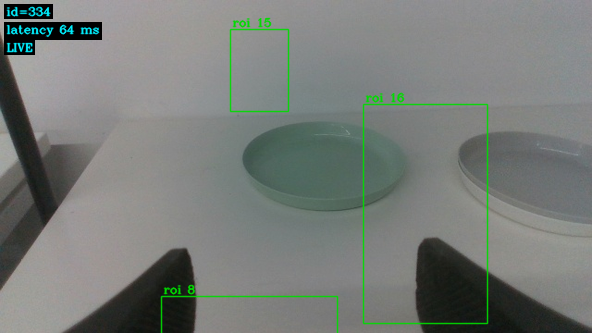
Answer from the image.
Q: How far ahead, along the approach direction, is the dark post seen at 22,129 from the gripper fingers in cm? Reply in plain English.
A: About 29.5 centimeters along the axis.
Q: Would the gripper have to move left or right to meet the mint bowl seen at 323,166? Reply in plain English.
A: Right, I think.
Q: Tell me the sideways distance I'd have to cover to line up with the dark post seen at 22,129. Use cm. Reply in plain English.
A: My estimate is 26.7 centimeters left.
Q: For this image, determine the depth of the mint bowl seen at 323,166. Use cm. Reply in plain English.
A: Maybe 48.8 centimeters.
